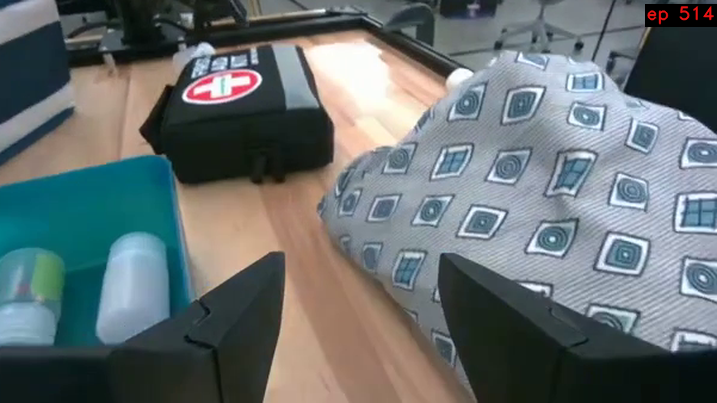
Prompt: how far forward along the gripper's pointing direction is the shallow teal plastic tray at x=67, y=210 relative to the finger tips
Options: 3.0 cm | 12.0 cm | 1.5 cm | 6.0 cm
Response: 12.0 cm

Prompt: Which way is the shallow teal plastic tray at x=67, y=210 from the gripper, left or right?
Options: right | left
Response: left

